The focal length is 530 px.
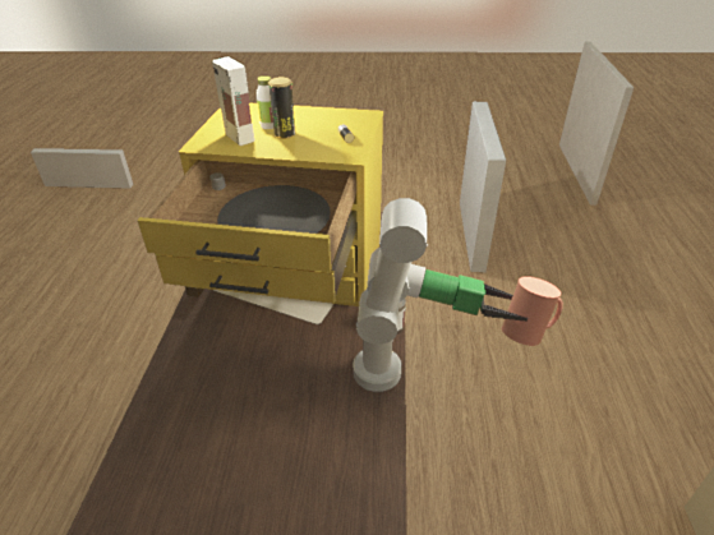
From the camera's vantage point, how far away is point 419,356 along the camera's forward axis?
231.1 cm

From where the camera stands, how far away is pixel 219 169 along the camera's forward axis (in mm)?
1301

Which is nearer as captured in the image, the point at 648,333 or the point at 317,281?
the point at 317,281

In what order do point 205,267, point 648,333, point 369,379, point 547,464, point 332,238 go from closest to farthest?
point 332,238 < point 205,267 < point 369,379 < point 547,464 < point 648,333

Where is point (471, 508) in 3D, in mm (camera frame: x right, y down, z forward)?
(382, 804, 1796)

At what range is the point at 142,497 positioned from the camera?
1.03m

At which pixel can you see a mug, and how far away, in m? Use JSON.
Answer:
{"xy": [534, 308], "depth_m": 1.052}

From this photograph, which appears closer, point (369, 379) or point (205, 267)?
point (205, 267)

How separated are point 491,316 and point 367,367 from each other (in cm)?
32.0

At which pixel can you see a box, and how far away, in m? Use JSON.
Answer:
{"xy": [234, 100], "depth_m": 1.185}

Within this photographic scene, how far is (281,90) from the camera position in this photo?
47.26 inches

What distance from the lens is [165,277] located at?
45.93 inches

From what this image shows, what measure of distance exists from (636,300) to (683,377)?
46.2 cm

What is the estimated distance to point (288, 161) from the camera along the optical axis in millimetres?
1200

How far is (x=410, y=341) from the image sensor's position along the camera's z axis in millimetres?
2381

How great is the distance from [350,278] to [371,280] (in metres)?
0.31

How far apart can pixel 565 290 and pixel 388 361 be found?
1716 mm

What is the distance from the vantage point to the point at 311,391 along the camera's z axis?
1.23 meters

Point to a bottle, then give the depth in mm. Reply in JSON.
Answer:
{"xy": [265, 102], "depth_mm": 1282}

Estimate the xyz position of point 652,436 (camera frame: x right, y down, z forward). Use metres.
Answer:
(1.092, 0.624, 2.007)
